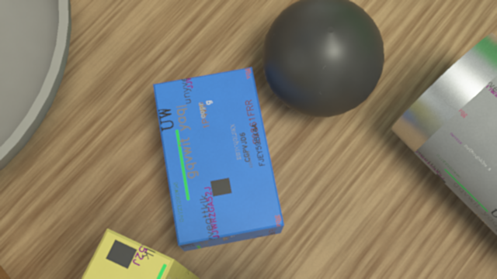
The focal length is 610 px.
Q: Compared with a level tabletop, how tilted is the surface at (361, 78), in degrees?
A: 53
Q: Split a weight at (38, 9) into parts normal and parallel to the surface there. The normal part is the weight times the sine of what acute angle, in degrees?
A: 53
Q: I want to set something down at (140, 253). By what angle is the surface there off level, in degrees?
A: 0
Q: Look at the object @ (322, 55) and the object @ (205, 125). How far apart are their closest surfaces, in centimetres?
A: 0.5
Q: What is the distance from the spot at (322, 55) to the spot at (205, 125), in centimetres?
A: 6.1
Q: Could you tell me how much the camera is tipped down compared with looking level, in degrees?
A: 74
